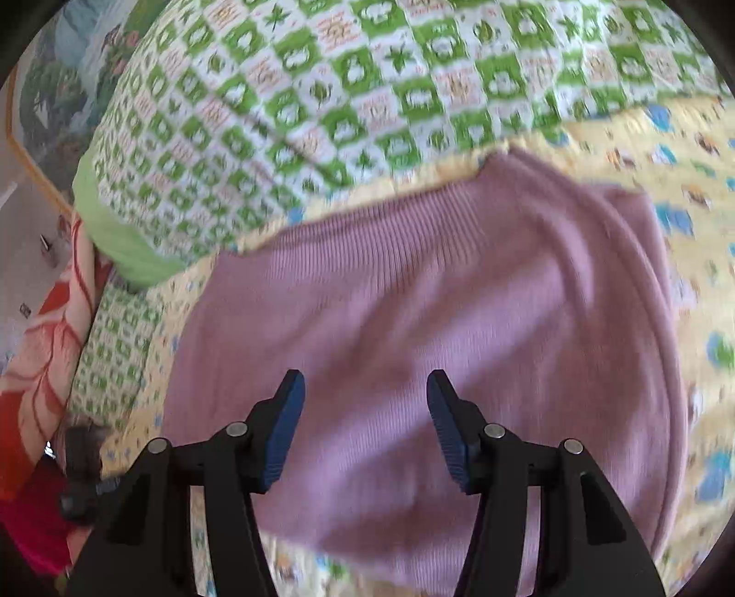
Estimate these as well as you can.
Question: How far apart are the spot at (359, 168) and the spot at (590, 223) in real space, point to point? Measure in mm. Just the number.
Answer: 239

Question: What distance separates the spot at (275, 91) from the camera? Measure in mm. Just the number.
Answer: 213

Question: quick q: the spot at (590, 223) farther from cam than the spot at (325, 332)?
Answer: no

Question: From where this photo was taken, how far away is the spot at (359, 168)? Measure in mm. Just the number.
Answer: 290

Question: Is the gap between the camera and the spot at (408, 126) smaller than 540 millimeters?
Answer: yes

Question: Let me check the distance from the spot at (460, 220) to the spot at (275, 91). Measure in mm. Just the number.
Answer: 220

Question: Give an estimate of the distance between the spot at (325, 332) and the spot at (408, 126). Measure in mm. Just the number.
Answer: 210

